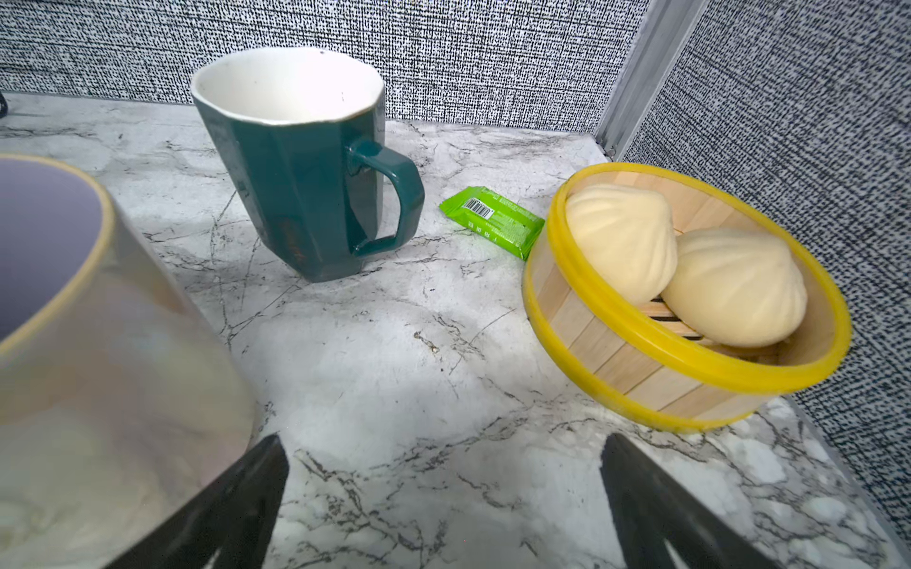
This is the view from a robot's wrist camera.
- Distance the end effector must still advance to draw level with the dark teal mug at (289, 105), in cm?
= 14.0
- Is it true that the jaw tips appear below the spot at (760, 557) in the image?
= no
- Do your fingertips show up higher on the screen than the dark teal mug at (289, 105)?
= no
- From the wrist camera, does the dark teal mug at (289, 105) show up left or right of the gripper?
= left
